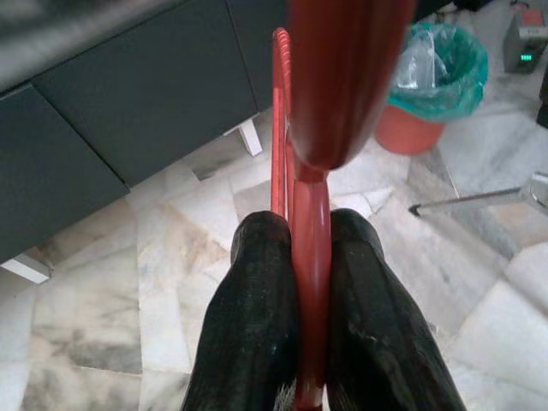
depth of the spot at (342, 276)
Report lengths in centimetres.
That's 6.8 cm.

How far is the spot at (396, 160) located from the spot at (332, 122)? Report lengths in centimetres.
102.5 cm

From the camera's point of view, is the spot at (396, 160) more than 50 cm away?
yes

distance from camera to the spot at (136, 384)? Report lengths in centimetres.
The spot at (136, 384) sits about 82.8 cm away.

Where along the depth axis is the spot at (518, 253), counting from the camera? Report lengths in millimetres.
Depth: 830 mm.

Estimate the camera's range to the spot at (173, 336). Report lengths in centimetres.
Looks like 86.9 cm.

